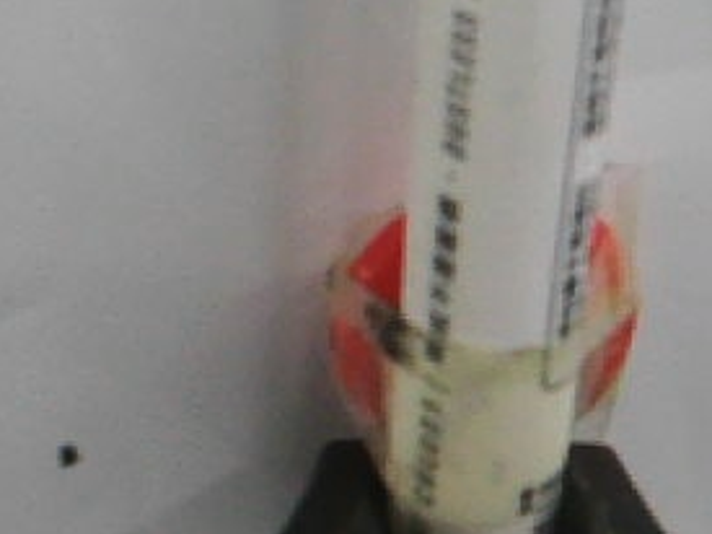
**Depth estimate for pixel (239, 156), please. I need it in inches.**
Depth: 5 in.

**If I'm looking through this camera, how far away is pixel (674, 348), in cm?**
The depth is 14 cm.

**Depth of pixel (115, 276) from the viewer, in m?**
0.12 m or so.

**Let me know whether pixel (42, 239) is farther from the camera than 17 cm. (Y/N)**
N

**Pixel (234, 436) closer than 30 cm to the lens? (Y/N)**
Y

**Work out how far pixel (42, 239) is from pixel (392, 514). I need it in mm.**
I get 39 mm.

